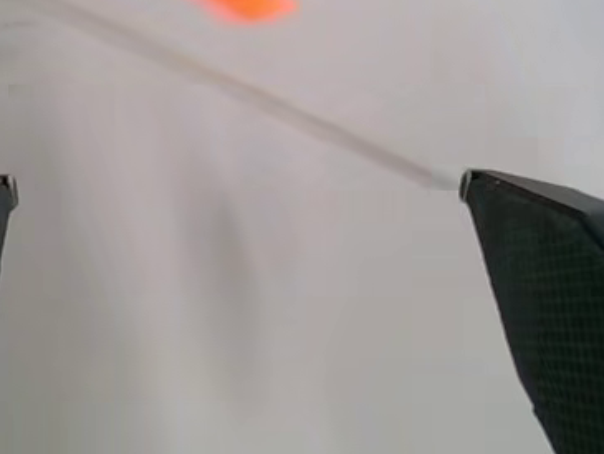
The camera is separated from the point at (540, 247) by 3.4 inches.
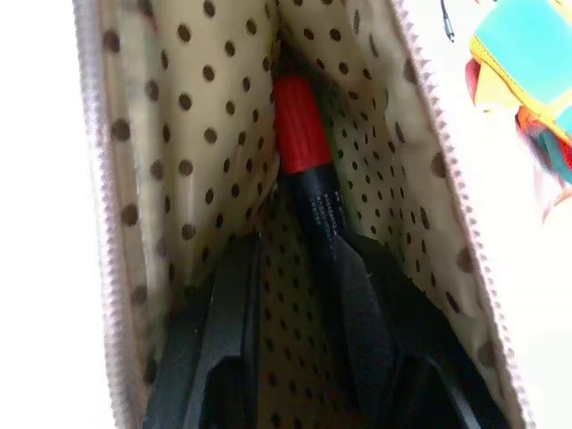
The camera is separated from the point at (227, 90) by 3.0 inches.
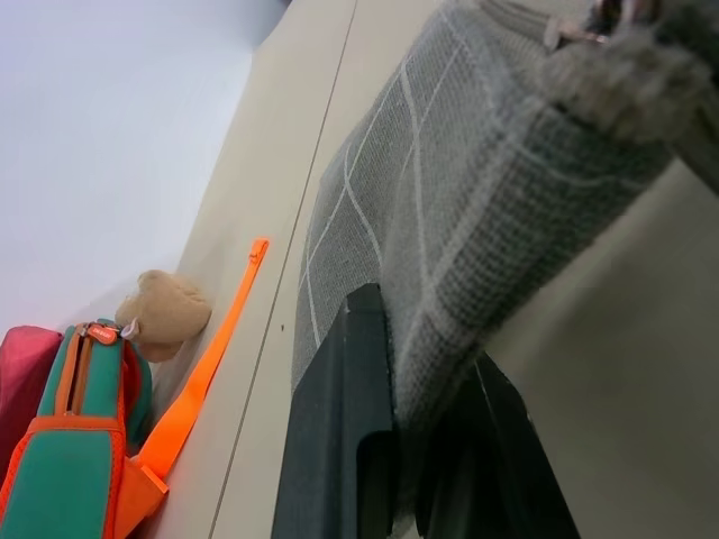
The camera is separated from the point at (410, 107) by 3.9 inches.
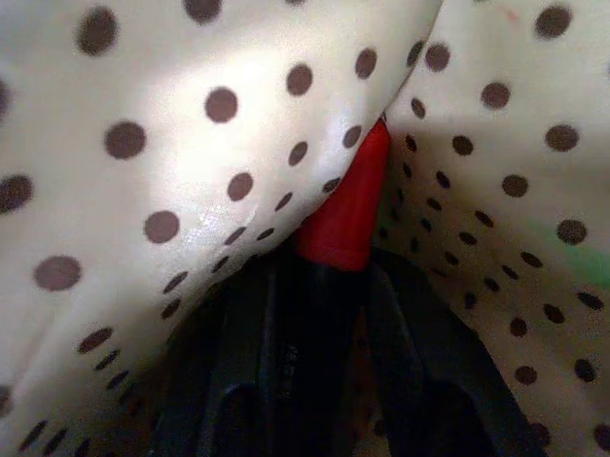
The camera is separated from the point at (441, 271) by 3.9 inches.
